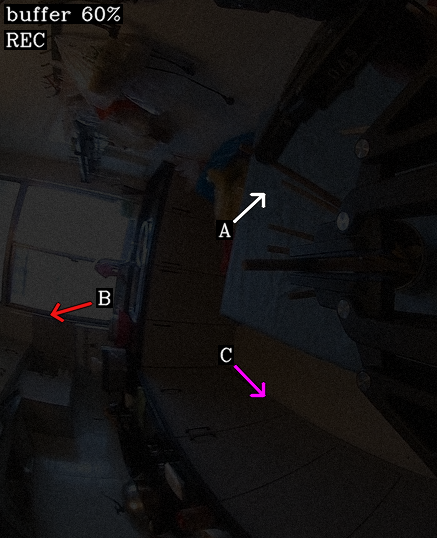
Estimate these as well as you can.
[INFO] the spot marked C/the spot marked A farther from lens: The spot marked C.
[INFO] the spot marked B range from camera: 5.5 ft.
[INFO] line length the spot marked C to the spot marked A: 4.3 ft.
